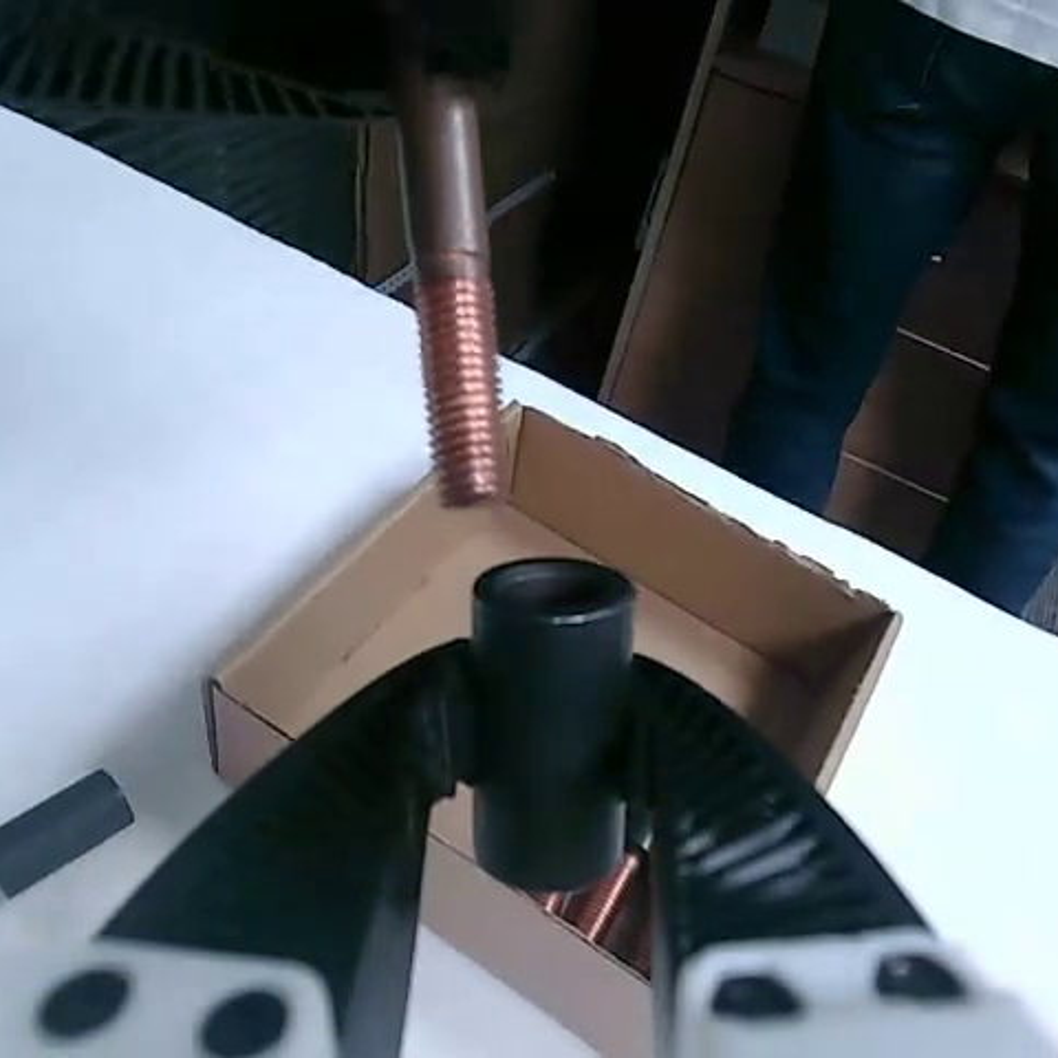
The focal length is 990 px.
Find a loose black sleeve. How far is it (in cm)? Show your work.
Position in the image: (51, 834)
Endpoints: (38, 802), (73, 861)
Span in pixels = sqrt((73 - 38)^2 + (861 - 802)^2) = 69 px
Real span: about 1.8 cm
Distance = focal length * real span / span in pixels = 990 * 1.8 / 69 = 25.8 cm
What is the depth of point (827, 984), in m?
0.078
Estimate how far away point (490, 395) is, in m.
0.122
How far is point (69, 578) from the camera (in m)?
0.328
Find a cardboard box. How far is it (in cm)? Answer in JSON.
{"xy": [750, 578], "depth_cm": 35.2}
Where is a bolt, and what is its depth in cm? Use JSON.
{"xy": [457, 331], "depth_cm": 11.7}
